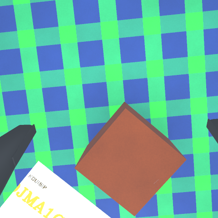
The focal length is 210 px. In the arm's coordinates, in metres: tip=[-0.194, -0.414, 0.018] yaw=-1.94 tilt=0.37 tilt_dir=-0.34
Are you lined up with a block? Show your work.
Block: at (129, 159)
Going straight down, the gripper lands at: (121, 105)
Gap right in the image: about 0.004 m
Gap up in the image: about -0.031 m
Image right, in the arm's axes = (cos(yaw), sin(yaw)) = (cos(-1.94), sin(-1.94)) = (-0.361, -0.933)
Image up, in the arm's axes = (-sin(yaw), cos(yaw)) = (0.933, -0.361)
Move = gap right * image right + gap up * image up = 0.004 * (-0.361, -0.933) + (-0.031) * (0.933, -0.361) = (-0.030, 0.007) m
New position = tip + move = (-0.194, -0.414) + (-0.030, 0.007) = (-0.224, -0.407) m
Length of the move = sqrt((-0.030)^2 + 0.007^2) = 0.031 m
Lined up (within 0.02 m)? 0.031 >= 0.02, so no
